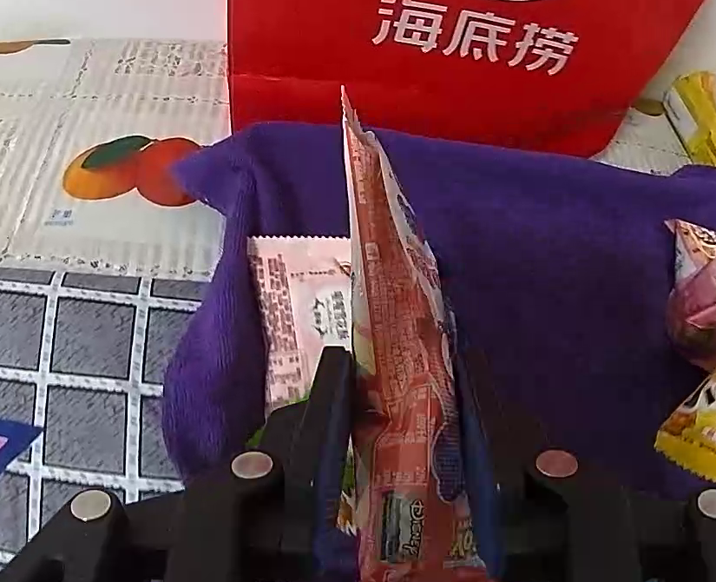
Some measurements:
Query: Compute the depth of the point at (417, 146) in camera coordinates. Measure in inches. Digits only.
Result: 9.7
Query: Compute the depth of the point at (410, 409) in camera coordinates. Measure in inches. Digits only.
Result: 4.1
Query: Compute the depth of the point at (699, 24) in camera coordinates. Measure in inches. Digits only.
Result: 12.9
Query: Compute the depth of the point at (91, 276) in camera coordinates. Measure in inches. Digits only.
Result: 8.7
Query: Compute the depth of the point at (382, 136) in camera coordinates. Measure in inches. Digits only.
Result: 9.6
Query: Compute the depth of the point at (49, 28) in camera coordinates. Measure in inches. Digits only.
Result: 11.5
